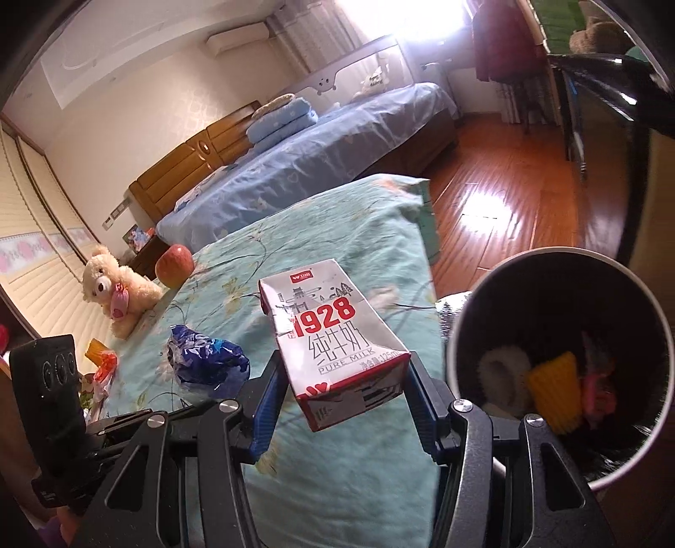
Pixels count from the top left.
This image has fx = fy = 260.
**Point column 164, row 104 is how far from the camera?**
about 174.5 cm

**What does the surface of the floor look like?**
It is shiny reddish-brown wood laid in planks.

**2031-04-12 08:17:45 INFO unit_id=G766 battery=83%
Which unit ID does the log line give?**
G766

**am i right that point column 269, row 323 is further from camera than point column 348, row 115
True or false?**
false

**Check which of the red apple near column 175, row 266 and point column 517, row 226 is farther from the camera.**
point column 517, row 226

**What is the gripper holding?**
A pure milk carton

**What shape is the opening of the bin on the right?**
Round

